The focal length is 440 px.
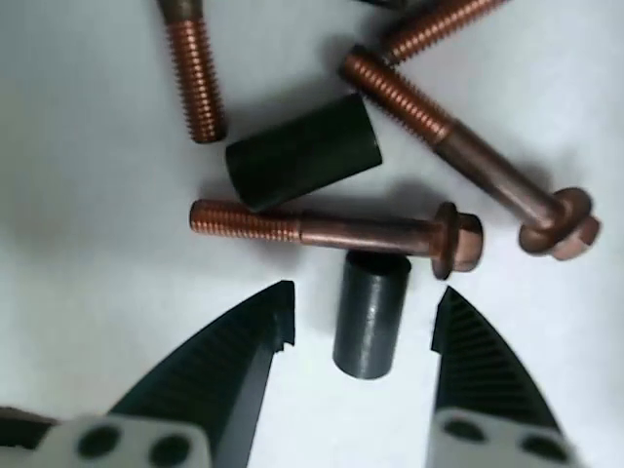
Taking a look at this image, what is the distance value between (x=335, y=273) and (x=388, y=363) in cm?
3.0

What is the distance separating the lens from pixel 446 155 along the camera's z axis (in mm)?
106

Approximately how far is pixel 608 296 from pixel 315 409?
0.101 m

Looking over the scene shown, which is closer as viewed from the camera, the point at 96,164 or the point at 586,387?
the point at 96,164

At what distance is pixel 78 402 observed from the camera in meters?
0.147

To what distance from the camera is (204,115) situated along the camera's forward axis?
4.10 inches

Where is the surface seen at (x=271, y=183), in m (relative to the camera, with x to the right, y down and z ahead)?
(-0.011, -0.012, 0.102)

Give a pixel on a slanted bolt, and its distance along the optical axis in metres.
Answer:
(458,146), 0.104 metres

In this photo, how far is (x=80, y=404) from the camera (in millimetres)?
147

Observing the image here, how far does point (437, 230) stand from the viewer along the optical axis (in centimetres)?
11.2

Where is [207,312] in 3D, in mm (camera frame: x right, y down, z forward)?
(-35, 24, 134)

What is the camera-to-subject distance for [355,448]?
16.0cm

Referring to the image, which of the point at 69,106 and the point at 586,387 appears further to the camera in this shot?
the point at 586,387

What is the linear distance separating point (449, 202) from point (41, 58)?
0.105 m

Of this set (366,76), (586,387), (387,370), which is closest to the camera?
(366,76)

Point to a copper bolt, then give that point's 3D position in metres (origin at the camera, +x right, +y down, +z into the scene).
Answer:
(331, 233), at (0.003, 0.000, 0.113)

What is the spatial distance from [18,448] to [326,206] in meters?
0.136

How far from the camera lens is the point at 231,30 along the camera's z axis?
0.338ft

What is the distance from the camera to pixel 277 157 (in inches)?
3.96
